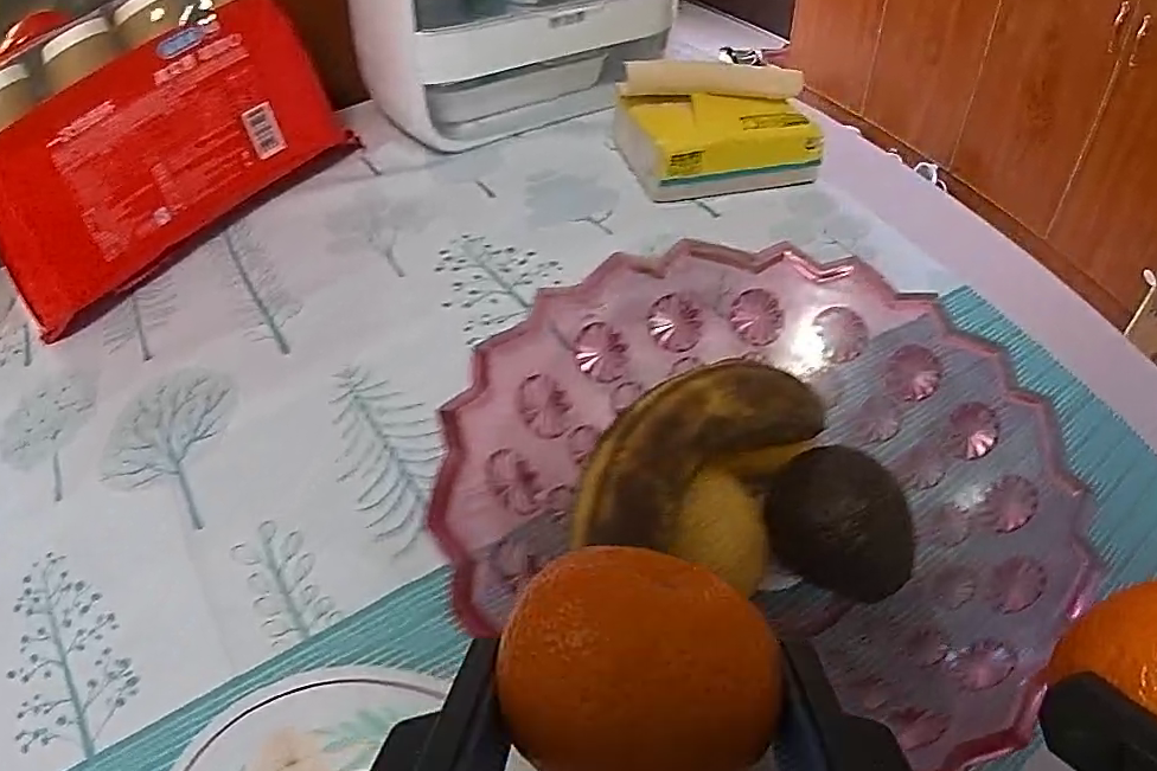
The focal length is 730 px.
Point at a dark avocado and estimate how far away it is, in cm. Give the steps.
Pixel: (842, 529)
Opposite edges: (820, 585), (869, 456)
Size in pixels = sqrt((869 - 820)^2 + (585 - 456)^2) = 138 px
Actual size: about 5.4 cm
Distance = focal length * actual size / size in pixels = 730 * 5.4 / 138 = 28.6 cm
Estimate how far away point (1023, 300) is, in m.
0.46
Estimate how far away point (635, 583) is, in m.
0.11
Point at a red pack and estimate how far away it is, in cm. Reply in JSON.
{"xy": [157, 145], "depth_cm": 39.5}
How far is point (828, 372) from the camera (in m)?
0.36
